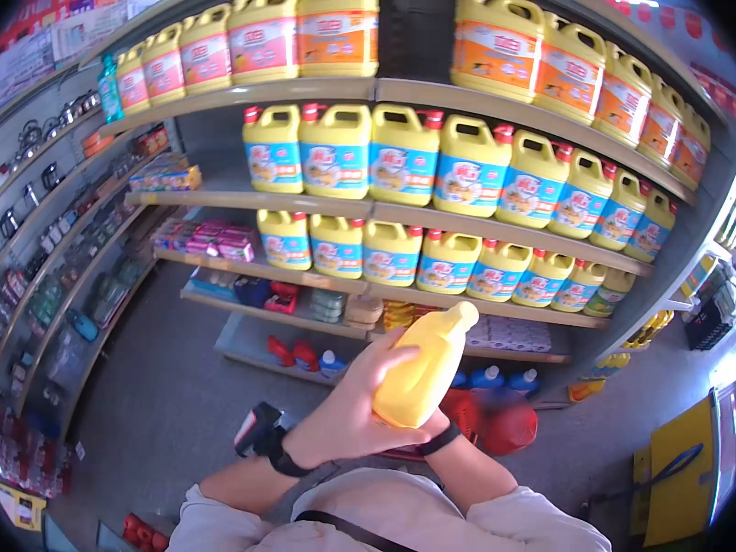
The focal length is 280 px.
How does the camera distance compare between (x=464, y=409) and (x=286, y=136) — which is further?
(x=464, y=409)

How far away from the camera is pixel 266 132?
531mm

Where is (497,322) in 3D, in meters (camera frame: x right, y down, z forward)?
(0.505, 0.182, 1.012)

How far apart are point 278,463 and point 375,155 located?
0.568m

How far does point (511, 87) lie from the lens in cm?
37.2

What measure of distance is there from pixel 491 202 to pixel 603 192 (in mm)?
305

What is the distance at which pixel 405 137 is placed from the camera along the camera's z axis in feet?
1.689

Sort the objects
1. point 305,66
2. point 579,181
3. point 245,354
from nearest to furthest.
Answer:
1. point 305,66
2. point 579,181
3. point 245,354

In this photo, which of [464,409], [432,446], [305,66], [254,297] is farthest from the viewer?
[464,409]

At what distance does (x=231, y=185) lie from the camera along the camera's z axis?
133.2 centimetres

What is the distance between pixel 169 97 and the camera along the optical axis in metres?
0.458

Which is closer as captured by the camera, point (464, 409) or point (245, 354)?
point (464, 409)

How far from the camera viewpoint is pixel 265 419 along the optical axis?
264 millimetres

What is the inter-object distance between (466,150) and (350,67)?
273mm

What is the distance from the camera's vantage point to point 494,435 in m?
1.195

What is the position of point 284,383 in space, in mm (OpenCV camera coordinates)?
(-481, 622, 1503)

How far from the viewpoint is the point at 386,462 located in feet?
3.899

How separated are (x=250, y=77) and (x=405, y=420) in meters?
0.635

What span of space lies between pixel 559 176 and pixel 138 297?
2.584 meters

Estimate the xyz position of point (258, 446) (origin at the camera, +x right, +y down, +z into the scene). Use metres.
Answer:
(-0.122, 0.194, 0.259)

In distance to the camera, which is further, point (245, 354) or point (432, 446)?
point (245, 354)

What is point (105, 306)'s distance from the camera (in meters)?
1.379

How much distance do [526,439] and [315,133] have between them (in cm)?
160.2
